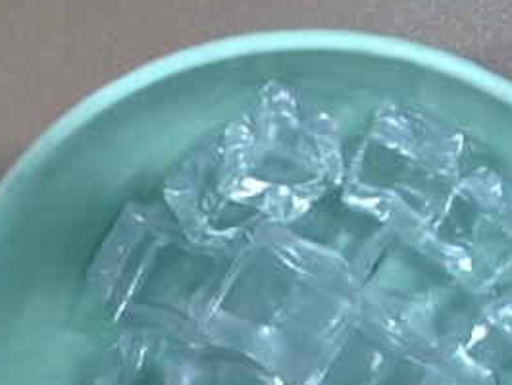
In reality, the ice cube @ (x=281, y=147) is 23 millimetres wide.
